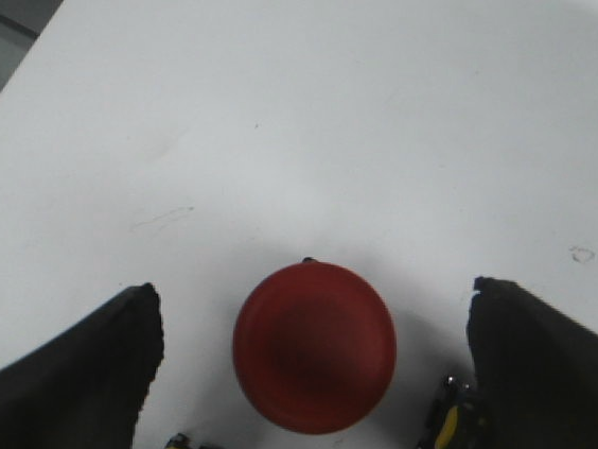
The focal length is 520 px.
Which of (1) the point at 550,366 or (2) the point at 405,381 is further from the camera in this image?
(2) the point at 405,381

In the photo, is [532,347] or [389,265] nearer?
[532,347]

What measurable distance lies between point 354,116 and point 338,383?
0.390ft

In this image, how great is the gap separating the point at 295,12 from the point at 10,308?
0.159 m

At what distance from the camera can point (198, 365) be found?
19.4 centimetres

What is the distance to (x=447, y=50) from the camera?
21.2 centimetres

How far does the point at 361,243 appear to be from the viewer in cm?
20.1

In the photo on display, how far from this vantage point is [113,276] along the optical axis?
199mm

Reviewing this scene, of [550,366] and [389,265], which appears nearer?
[550,366]

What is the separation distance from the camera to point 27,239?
7.91 inches

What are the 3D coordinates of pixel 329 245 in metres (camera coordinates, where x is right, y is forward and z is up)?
(0.012, 0.201, -0.008)

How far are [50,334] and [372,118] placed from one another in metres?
0.146

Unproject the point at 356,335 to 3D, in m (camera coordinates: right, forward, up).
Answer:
(0.013, 0.123, -0.026)

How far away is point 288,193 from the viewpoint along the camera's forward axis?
0.669 feet

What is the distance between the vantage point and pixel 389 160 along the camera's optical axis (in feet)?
0.674

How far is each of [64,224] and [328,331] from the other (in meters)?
0.126

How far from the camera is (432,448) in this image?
165 mm

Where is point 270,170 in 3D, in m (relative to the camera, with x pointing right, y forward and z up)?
(-0.011, 0.205, 0.021)

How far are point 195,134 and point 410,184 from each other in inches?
3.45

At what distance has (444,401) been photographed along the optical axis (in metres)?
0.182

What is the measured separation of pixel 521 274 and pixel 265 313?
4.67 inches
